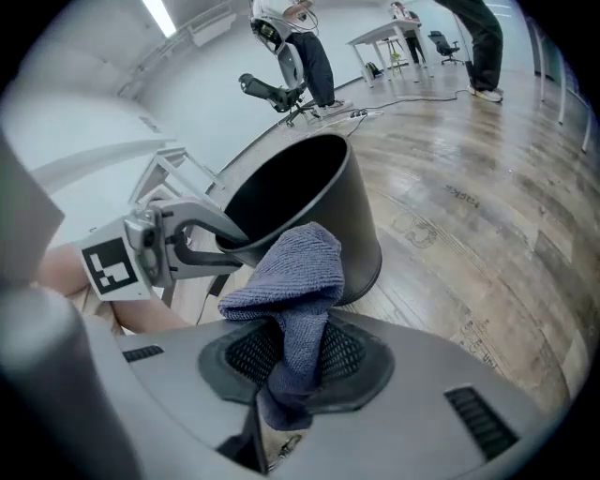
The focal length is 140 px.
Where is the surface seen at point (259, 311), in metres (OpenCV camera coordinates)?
(-0.024, 0.045, 0.080)

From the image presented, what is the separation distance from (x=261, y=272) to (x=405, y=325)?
286 mm

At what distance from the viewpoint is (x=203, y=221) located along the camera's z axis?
0.476 feet

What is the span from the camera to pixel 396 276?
254 millimetres

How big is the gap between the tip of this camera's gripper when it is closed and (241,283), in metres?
0.435

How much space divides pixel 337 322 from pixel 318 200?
0.100 metres

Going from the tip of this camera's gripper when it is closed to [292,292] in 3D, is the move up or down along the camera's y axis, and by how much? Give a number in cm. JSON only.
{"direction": "up", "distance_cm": 2.7}

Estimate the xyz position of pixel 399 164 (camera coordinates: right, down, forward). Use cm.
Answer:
(34.9, -25.5, 39.1)

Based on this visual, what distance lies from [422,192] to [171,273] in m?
0.552

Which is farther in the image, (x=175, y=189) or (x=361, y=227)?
(x=175, y=189)

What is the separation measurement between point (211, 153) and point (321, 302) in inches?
149.50

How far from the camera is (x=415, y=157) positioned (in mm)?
368

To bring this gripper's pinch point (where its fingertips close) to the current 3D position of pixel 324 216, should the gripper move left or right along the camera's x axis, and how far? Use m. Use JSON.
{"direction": "right", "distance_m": 0.033}

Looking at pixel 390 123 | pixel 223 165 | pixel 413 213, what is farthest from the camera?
pixel 223 165

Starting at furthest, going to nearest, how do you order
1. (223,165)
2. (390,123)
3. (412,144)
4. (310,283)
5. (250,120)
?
1. (223,165)
2. (250,120)
3. (390,123)
4. (412,144)
5. (310,283)

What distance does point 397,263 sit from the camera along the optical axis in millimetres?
264

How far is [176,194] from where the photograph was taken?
162.8 centimetres

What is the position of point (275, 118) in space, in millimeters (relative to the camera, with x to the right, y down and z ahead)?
(-522, -2767, 2667)

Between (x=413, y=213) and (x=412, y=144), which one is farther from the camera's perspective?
(x=412, y=144)

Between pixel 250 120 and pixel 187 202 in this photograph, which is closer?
pixel 187 202

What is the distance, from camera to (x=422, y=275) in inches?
8.79

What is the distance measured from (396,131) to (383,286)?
708 millimetres

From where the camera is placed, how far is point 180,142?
2.227 meters

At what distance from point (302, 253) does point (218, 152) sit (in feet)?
12.292

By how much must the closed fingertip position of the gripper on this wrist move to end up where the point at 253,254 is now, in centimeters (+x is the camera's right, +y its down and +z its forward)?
(-3.4, -3.8, 2.2)

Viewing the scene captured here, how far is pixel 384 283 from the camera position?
260 millimetres

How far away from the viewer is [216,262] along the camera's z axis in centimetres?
17.9
